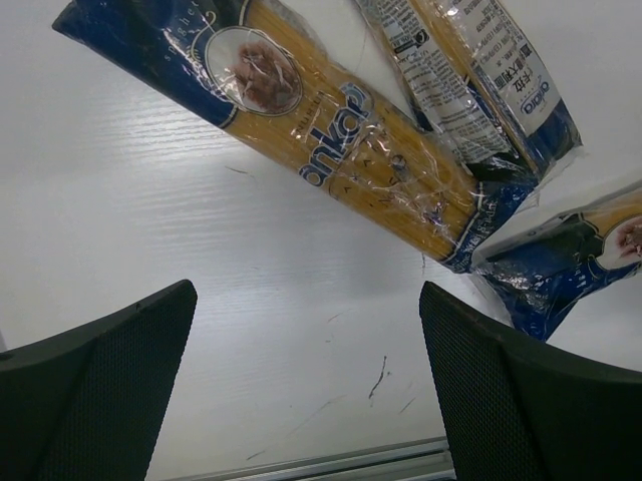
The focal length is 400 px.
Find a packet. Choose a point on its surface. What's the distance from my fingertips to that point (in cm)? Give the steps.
Where the fingertips would meet: pixel (304, 288), depth ≈ 14.9 cm
Packet: pixel (242, 62), depth ≈ 20.7 cm
Forward = object depth − fingertip depth = 20.7 − 14.9 = 5.8 cm
Right of the fingertips ≈ -3.6 cm
Down from the fingertips ≈ -11.3 cm
Distance = √(forward² + right² + down²) = √(5.8² + (-3.6)² + (-11.3)²) = 13.2 cm
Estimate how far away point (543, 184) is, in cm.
25.8
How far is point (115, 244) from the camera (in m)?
0.26
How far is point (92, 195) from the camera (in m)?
0.25
